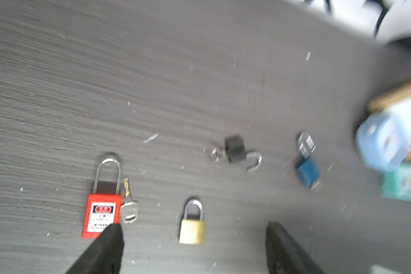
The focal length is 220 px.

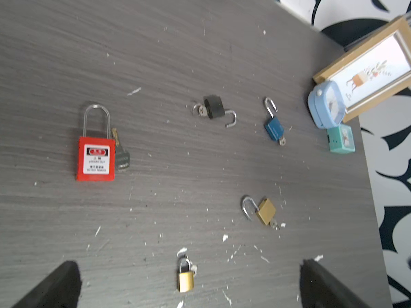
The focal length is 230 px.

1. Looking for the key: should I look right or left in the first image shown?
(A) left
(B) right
A
